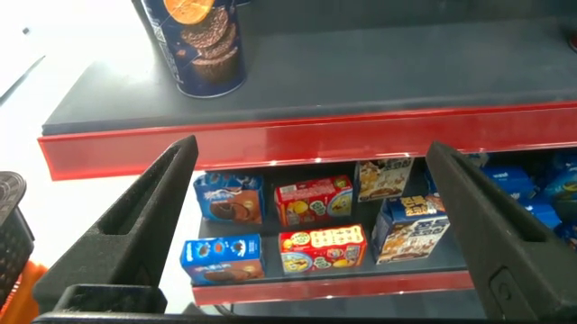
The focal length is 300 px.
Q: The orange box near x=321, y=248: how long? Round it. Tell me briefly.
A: Looks like 0.15 meters.
